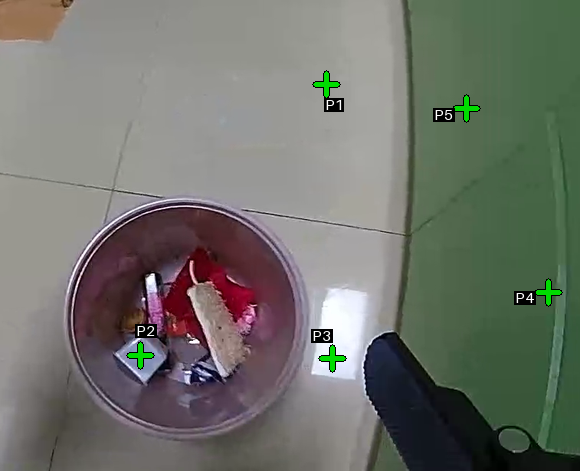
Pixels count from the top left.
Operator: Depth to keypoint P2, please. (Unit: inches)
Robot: 19.0 inches
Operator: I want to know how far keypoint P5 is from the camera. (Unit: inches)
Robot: 19.2 inches
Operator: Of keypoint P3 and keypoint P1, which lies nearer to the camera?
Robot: keypoint P3
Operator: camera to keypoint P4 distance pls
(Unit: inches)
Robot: 11.4 inches
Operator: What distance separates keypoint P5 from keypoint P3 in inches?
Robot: 15.0 inches
